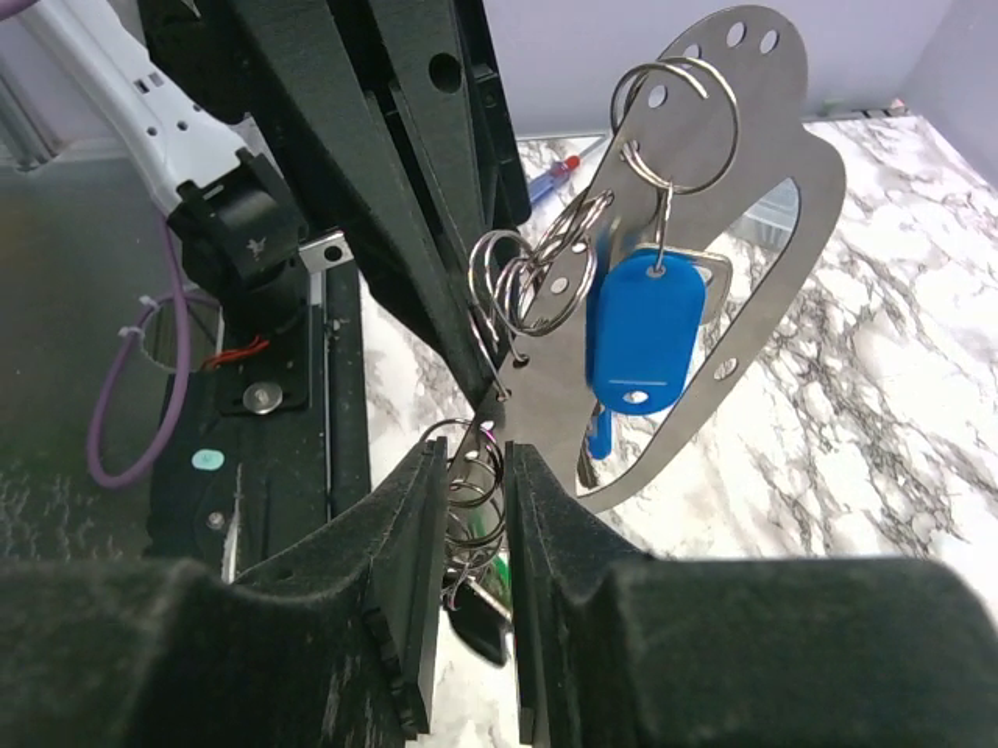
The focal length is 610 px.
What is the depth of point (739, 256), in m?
0.599
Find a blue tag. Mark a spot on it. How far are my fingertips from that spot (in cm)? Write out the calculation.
Where the fingertips would meet: pixel (479, 458), depth ≈ 14.9 cm
Blue tag: pixel (646, 320), depth ≈ 15.0 cm
Forward = object depth - fingertip depth = 15.0 - 14.9 = 0.1 cm
Right of the fingertips ≈ 4.1 cm
Down from the fingertips ≈ -3.4 cm
Straight-line distance = sqrt(forward^2 + right^2 + down^2) = sqrt(0.1^2 + 4.1^2 + (-3.4)^2) = 5.3 cm
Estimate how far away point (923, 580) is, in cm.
3.2
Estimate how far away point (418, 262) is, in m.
0.149
